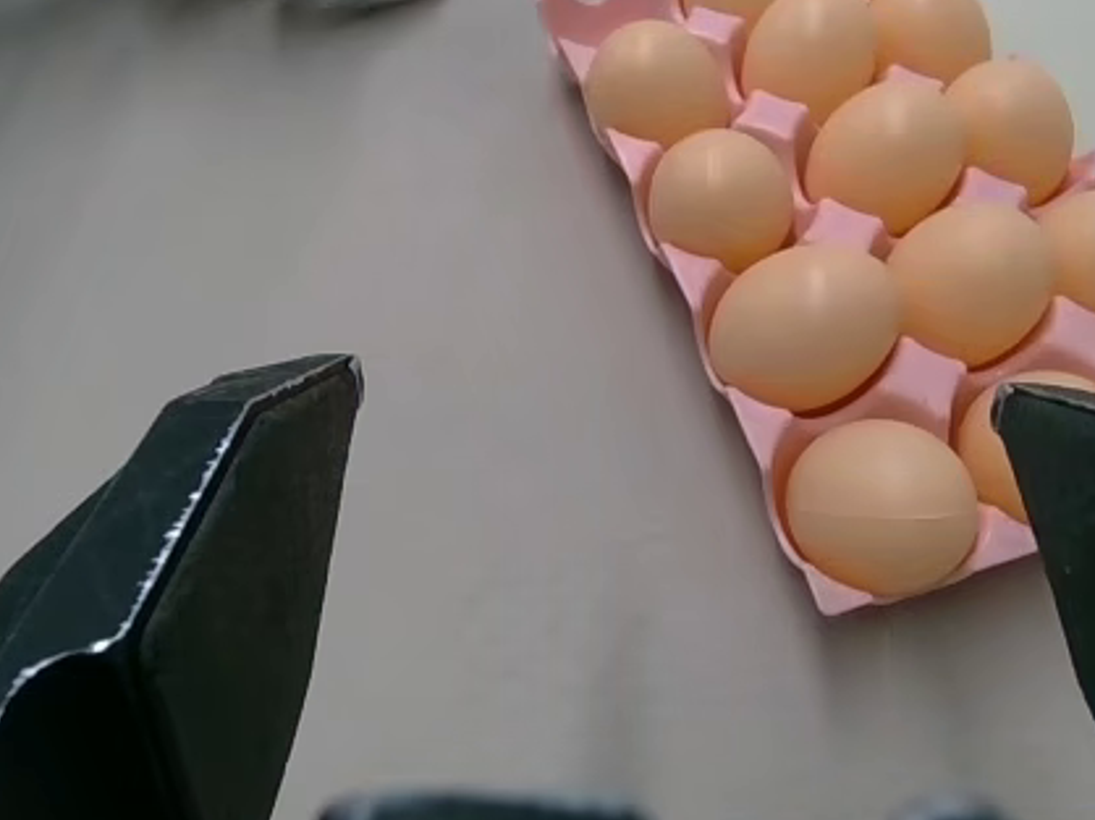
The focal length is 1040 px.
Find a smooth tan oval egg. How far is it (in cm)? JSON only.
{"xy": [886, 158], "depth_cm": 27.4}
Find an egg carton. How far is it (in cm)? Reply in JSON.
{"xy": [920, 389], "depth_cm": 24.2}
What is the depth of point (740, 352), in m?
0.246
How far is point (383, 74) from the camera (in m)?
0.362
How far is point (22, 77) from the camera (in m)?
0.350
